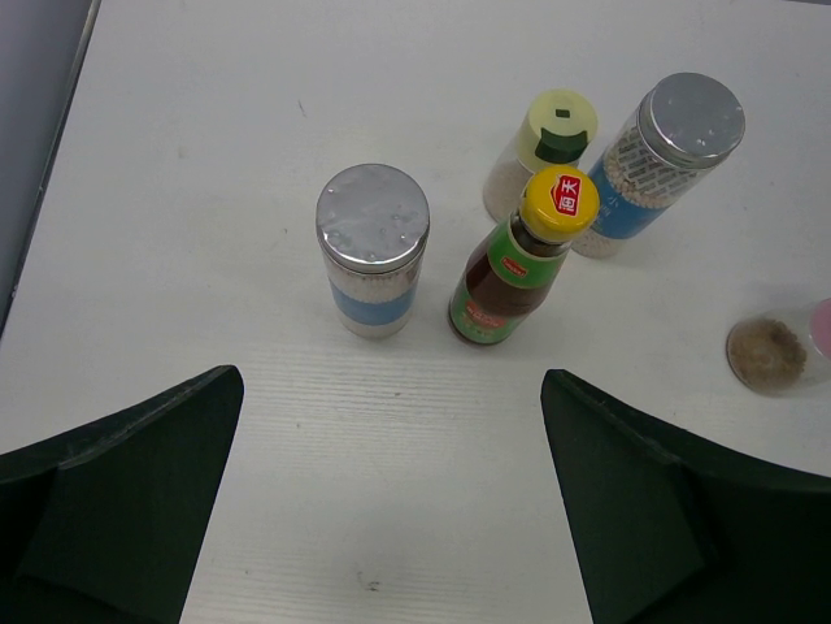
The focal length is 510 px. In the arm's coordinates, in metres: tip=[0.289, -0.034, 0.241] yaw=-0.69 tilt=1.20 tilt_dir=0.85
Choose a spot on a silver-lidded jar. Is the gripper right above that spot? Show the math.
Silver-lidded jar: pixel (373, 213)
Where the gripper would land: (376, 442)
Gap right in the picture ~ -0.006 m
Gap up in the picture ~ 0.096 m
Picture right, in the arm's axes = (cos(yaw), sin(yaw)) = (cos(-0.69), sin(-0.69)) = (0.771, -0.637)
Picture up, in the arm's axes = (-sin(yaw), cos(yaw)) = (0.637, 0.771)
Move = gap right * picture right + gap up * picture up = -0.006 * (0.771, -0.637) + 0.096 * (0.637, 0.771) = (0.057, 0.078) m
Target = tip + move = (0.289, -0.034) + (0.057, 0.078) = (0.346, 0.044) m
Distance to move = sqrt(0.057**2 + 0.078**2) = 0.097 m
Lined up (within 0.02 m)? 0.097 >= 0.02, so no
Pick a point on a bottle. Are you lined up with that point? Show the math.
Bottle: pixel (512, 269)
Where the gripper would land: (376, 442)
Gap right in the picture ~ 0.064 m
Gap up in the picture ~ 0.073 m
Picture right, in the arm's axes = (cos(yaw), sin(yaw)) = (cos(-0.69), sin(-0.69)) = (0.771, -0.637)
Picture up, in the arm's axes = (-sin(yaw), cos(yaw)) = (0.637, 0.771)
Move = gap right * picture right + gap up * picture up = 0.064 * (0.771, -0.637) + 0.073 * (0.637, 0.771) = (0.096, 0.016) m
Target = tip + move = (0.289, -0.034) + (0.096, 0.016) = (0.385, -0.018) m
Distance to move = sqrt(0.096**2 + 0.016**2) = 0.097 m
Lined up (within 0.02 m)? 0.097 >= 0.02, so no
